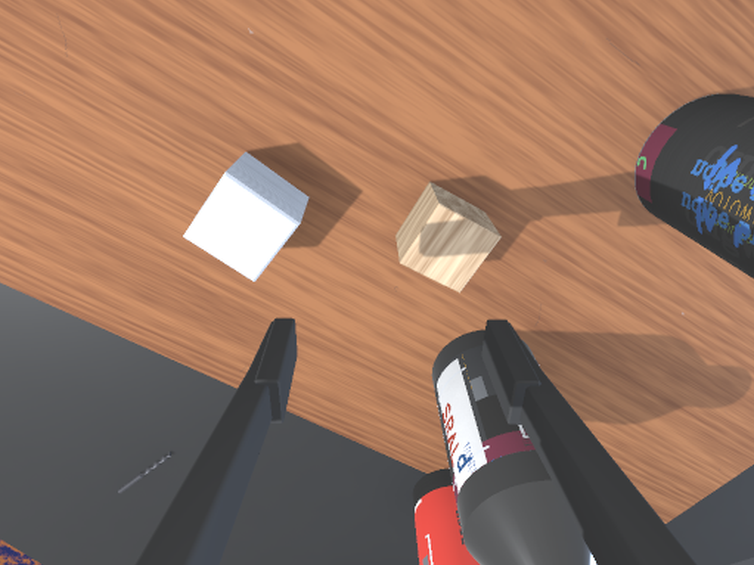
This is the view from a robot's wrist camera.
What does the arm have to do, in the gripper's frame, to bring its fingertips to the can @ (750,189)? right 131 mm, up 44 mm, forward 29 mm
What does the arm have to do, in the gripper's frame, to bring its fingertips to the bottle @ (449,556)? right 45 mm, down 199 mm, forward 48 mm
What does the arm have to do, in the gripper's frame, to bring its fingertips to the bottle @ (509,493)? right 52 mm, down 78 mm, back 1 mm
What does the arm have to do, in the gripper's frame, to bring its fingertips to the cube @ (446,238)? right 31 mm, up 8 mm, forward 70 mm
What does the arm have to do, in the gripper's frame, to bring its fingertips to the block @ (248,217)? left 62 mm, up 20 mm, forward 66 mm
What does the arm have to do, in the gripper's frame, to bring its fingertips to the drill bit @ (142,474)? left 175 mm, down 200 mm, forward 109 mm
